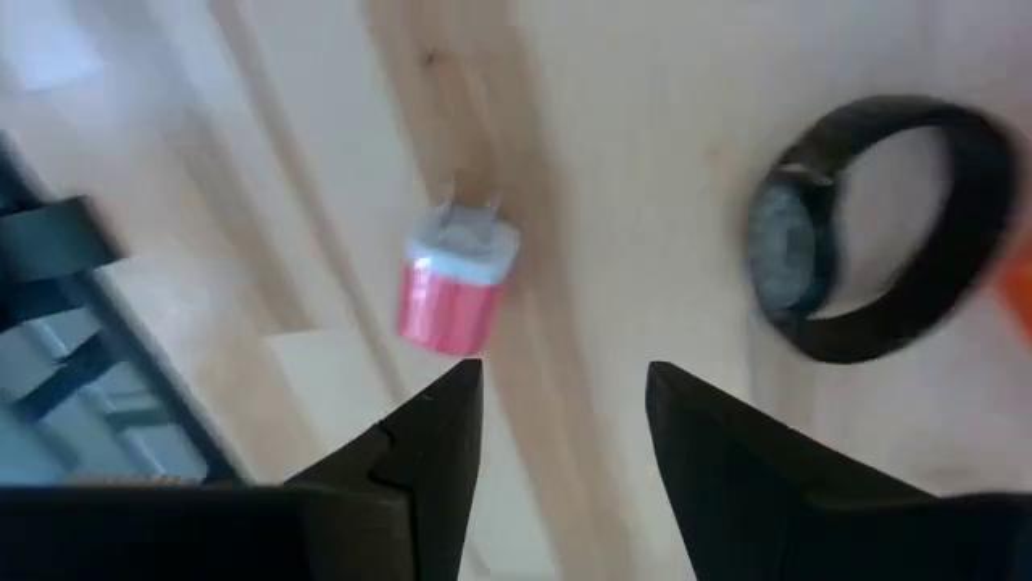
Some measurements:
the red-and-white plug len: 0.045 metres
required jaw opening for the red-and-white plug: 0.027 metres
depth of the black watch: 0.143 metres
